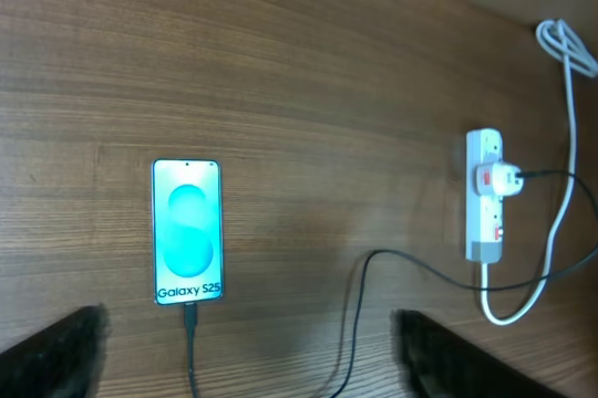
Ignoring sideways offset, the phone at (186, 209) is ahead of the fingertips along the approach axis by 25.5 centimeters.
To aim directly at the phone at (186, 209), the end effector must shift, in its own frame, down.
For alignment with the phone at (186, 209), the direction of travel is left.
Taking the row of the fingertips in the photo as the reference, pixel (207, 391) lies below it.
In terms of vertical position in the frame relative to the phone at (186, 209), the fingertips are further down.
